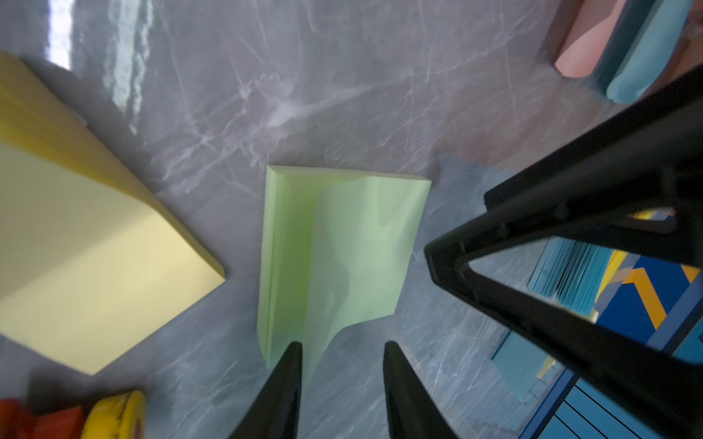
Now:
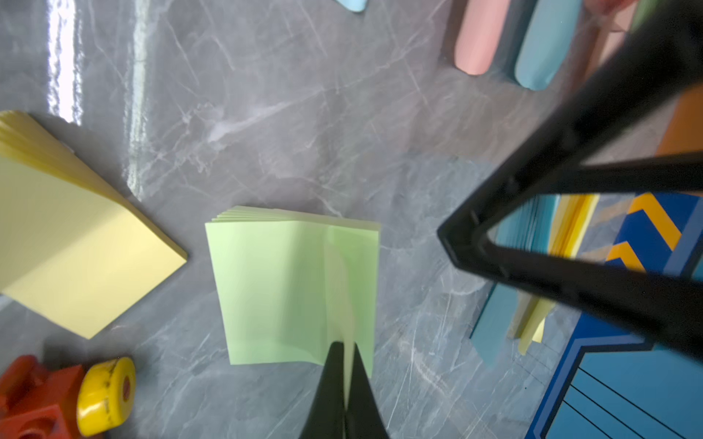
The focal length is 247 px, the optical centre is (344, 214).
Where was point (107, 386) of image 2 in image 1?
[115, 438]
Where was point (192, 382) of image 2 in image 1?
[211, 413]
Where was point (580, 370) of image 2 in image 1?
[576, 388]
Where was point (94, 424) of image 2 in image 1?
out of view
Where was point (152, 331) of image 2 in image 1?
[171, 359]
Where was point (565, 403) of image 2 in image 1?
[555, 417]
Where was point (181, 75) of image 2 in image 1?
[246, 30]
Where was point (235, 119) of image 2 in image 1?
[305, 99]
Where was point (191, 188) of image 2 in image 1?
[239, 186]
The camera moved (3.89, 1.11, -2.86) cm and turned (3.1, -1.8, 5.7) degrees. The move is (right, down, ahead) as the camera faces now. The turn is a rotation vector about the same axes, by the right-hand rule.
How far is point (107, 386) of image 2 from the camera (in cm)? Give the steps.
In image 1: (115, 438)
Lens distortion: small, but non-square pixels can throw off triangulation
Estimated depth: about 11.0 cm
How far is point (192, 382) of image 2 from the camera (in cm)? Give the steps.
In image 1: (211, 413)
Lens distortion: small, but non-square pixels can throw off triangulation
Estimated depth: about 15.0 cm
